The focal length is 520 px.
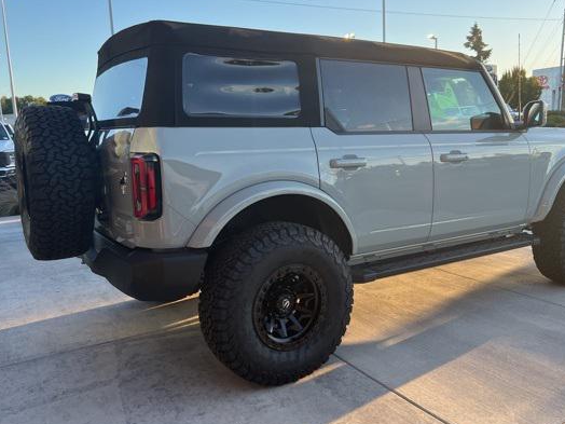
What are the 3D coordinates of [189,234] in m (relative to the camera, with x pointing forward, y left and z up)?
(2.75, 0.48, -0.12)

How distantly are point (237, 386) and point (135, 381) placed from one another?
621 millimetres

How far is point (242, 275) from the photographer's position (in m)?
2.79

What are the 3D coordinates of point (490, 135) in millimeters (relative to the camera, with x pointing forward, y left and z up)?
(4018, -1619, 597)

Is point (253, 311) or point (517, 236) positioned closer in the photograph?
point (253, 311)

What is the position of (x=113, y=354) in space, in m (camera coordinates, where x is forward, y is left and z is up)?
(3.55, 1.12, -0.94)

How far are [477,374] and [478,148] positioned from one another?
167cm

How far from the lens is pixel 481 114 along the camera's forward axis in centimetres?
408

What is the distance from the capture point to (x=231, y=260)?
283cm

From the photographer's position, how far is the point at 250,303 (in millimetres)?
2832

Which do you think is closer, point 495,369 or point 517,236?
point 495,369

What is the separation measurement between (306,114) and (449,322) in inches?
75.5

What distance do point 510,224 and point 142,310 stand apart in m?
3.10

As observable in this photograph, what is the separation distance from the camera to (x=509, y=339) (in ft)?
11.6

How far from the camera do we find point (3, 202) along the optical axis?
932cm

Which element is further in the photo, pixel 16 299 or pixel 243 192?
pixel 16 299

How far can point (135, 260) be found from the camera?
274cm

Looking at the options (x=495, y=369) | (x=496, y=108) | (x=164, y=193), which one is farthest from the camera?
(x=496, y=108)

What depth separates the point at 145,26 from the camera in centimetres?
285

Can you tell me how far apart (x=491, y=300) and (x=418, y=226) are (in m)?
1.23

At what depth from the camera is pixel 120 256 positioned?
2880mm

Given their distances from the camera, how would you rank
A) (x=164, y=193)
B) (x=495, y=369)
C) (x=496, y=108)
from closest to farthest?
(x=164, y=193), (x=495, y=369), (x=496, y=108)

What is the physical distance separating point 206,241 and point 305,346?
87 cm
